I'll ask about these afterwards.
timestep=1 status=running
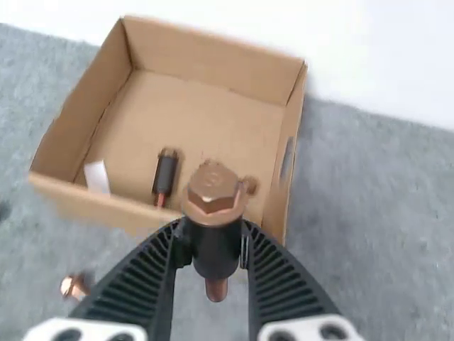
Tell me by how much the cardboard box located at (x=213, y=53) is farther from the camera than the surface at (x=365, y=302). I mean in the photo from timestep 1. The cardboard box located at (x=213, y=53) is farther by 4.9 cm.
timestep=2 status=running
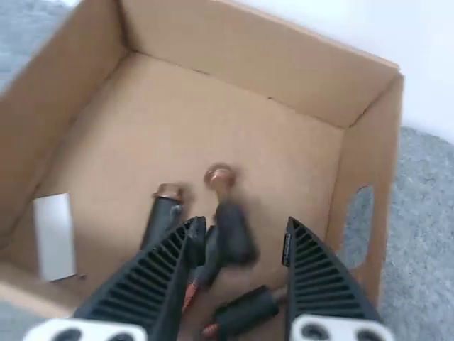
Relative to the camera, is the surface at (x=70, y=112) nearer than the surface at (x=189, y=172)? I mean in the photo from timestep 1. Yes.
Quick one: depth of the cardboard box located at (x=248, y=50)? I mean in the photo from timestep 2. 21.9 cm.
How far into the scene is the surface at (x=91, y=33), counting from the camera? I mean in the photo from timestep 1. The depth is 37.7 cm.
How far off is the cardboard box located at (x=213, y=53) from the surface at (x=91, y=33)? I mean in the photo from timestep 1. That's roughly 15.4 cm.
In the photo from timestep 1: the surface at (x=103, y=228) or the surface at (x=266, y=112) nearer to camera It looks like the surface at (x=103, y=228) is nearer.
